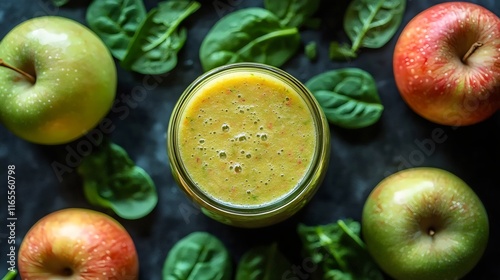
For my lab report, what is the width of the spinach leaf seen at [249, 40] (centimeters)? 3.1 cm
How wide should I open the fingers to get around the jar rim seen at [285, 198] (centimeters)? 8.7 cm
Do you know how wide the glass jar seen at [249, 143] is (centimeters)? 8.6 cm
Need the spinach leaf seen at [249, 40]'s length. (in centimeters) 5.7 cm
Can u tell how long the leaf stem seen at [268, 38] is
(in centimeters) 3.7 cm
